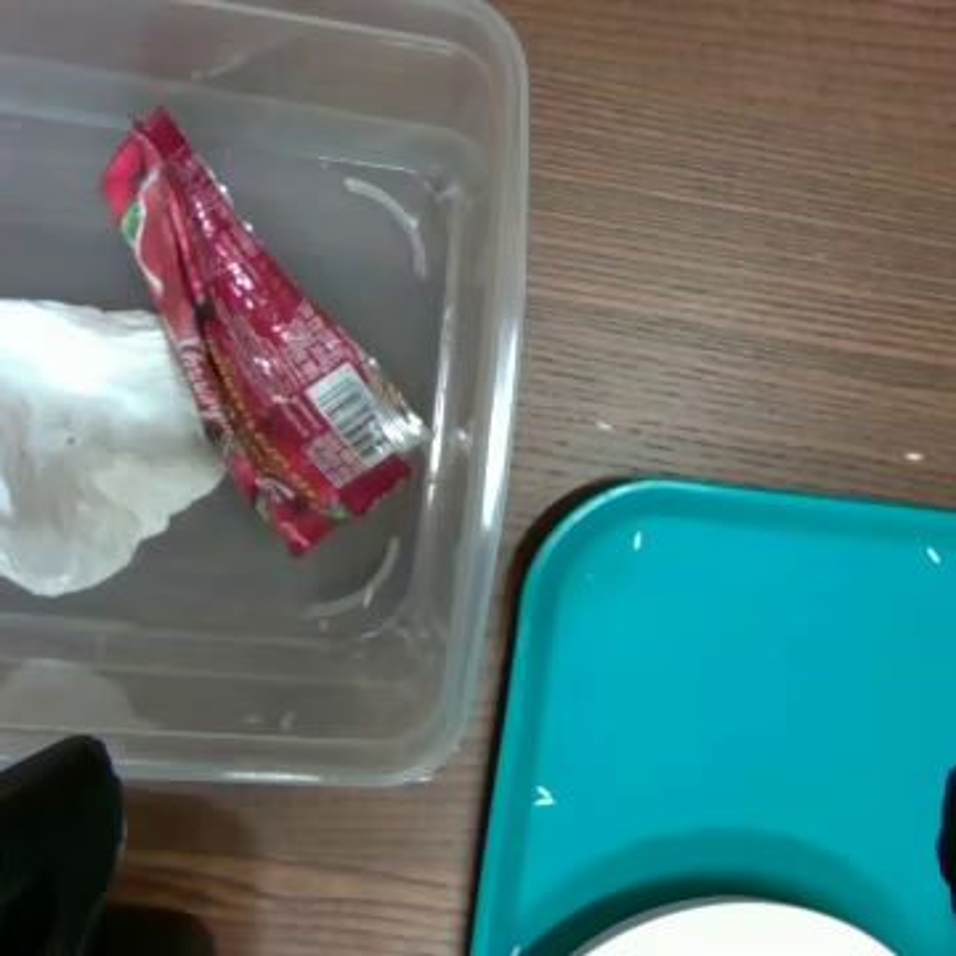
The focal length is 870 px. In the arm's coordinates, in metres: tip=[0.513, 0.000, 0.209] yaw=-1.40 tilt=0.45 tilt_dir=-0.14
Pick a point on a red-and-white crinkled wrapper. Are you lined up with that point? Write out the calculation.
Red-and-white crinkled wrapper: at (314, 428)
Spot straight below the gripper: (461, 611)
Gap right in the picture ~ -0.043 m
Gap up in the picture ~ 0.045 m
Picture right, in the arm's axes = (cos(yaw), sin(yaw)) = (cos(-1.40), sin(-1.40)) = (0.170, -0.985)
Picture up, in the arm's axes = (-sin(yaw), cos(yaw)) = (0.985, 0.170)
Move = gap right * picture right + gap up * picture up = -0.043 * (0.170, -0.985) + 0.045 * (0.985, 0.170) = (0.037, 0.050) m
Target = tip + move = (0.513, 0.000) + (0.037, 0.050) = (0.550, 0.050) m
Distance to move = sqrt(0.037**2 + 0.050**2) = 0.062 m
Lined up (within 0.02 m)? 0.062 >= 0.02, so no
